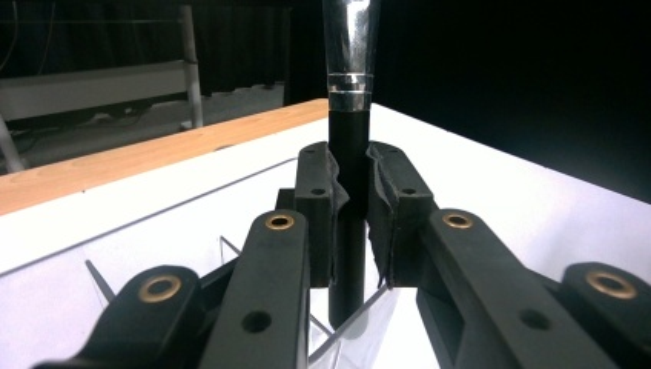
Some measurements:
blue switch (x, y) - Not found.
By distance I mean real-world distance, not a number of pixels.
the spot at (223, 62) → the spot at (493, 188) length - 216.9 cm.
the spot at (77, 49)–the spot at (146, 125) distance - 45.1 cm.
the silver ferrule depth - 8.2 cm.
